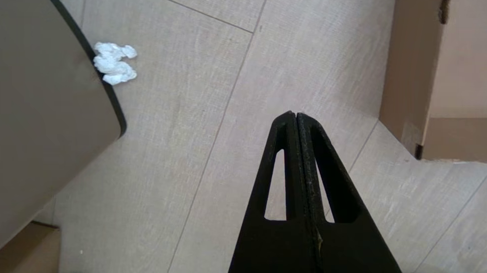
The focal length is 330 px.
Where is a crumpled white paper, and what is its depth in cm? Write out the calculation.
Position in the image: (115, 62)
Endpoints: (114, 85), (115, 44)
Size in the image = √((115 - 114)² + (85 - 44)²) = 41 px
Real size ≈ 5.1 cm
Depth = focal length × real size / size in the image = 330 × 5.1 / 41 = 41.0 cm
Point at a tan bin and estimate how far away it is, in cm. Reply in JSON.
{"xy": [22, 103], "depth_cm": 29.3}
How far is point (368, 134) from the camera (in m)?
0.462
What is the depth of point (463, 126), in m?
0.419
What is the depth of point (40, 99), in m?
0.313
